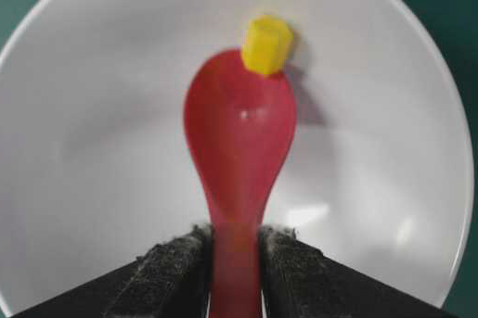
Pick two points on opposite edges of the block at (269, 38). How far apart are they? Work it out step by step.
Real size ≈ 2.0 cm
Edges: (260, 73), (276, 17)
Size in pixels = √((276 − 260)² + (73 − 17)²) = 58 px
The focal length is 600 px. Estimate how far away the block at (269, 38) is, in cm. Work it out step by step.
Depth = focal length × real size / size in pixels = 600 × 2.0 / 58 = 20.7 cm
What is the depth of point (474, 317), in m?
0.24
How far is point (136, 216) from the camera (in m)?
0.24
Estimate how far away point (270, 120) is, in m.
0.19
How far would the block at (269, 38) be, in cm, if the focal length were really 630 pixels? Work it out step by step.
Depth = focal length × real size / size in pixels = 630 × 2.0 / 58 = 21.7 cm
